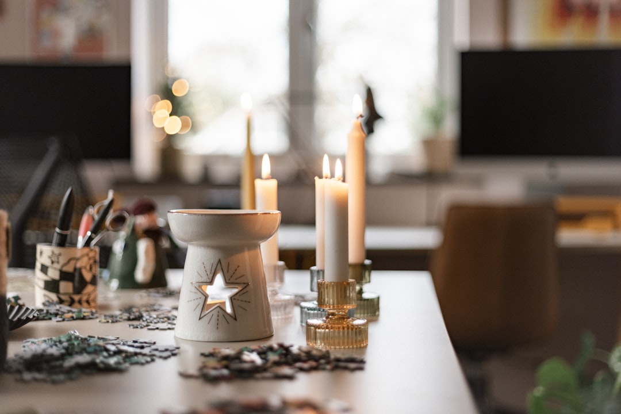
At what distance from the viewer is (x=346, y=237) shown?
0.72 m

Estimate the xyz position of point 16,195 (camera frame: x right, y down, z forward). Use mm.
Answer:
(-931, -36, 2299)

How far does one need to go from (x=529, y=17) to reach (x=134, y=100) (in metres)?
1.96

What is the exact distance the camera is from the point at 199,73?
146 inches

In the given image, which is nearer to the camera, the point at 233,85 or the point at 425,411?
the point at 425,411

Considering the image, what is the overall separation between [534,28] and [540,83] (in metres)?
0.44

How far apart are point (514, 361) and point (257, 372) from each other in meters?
2.86

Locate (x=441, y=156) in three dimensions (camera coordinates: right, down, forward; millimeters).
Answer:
(624, -242, 3443)

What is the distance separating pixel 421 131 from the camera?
3.62 metres

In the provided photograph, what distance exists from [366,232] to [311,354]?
2011 mm

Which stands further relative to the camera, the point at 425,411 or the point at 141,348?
the point at 141,348

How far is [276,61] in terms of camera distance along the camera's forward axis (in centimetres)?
372

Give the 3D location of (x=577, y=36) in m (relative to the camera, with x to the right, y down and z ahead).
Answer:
(1.27, -0.81, 3.45)

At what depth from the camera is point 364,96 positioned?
315 cm

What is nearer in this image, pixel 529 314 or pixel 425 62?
pixel 529 314

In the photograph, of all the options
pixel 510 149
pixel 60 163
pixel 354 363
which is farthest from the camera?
pixel 510 149

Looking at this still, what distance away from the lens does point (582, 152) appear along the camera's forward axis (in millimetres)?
3146

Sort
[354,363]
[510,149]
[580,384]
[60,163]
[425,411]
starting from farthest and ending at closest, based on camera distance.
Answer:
[510,149], [60,163], [580,384], [354,363], [425,411]

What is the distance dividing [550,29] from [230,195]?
5.65ft

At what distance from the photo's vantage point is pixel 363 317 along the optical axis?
853 millimetres

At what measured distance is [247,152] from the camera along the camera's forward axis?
101 cm

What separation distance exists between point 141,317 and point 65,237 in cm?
15

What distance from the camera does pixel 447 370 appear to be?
0.61m
